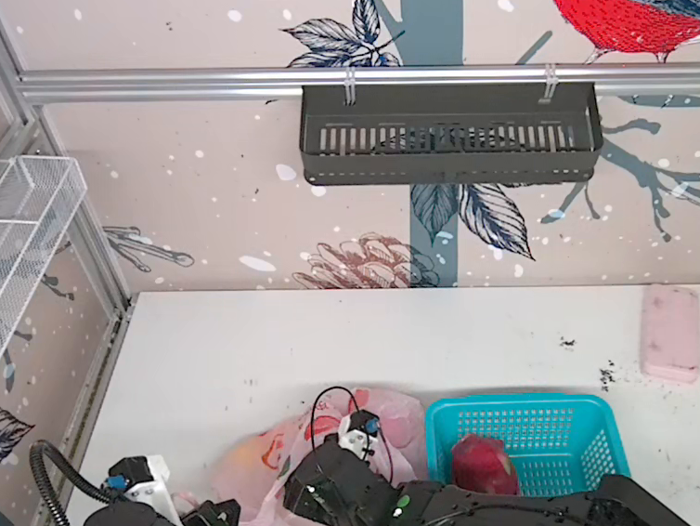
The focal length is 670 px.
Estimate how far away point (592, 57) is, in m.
0.975
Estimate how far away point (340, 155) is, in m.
0.957
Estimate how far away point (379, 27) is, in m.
0.944
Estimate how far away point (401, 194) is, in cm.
114.8
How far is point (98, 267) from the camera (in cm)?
121.2
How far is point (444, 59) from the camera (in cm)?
98.5
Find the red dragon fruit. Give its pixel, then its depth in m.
(480, 464), 0.918 m
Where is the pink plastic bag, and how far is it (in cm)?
(249, 475), 93.2 cm
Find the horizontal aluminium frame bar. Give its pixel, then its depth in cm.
(31, 82), 96.3 cm
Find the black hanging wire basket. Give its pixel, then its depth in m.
(351, 133), 0.973 m
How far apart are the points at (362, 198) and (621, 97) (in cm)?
43.8
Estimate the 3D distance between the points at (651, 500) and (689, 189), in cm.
76.1
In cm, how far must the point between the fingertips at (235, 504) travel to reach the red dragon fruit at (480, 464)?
33.4
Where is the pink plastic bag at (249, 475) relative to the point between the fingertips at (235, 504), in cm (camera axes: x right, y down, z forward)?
-2.4, -0.1, 17.3
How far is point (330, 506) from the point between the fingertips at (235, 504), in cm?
11.9
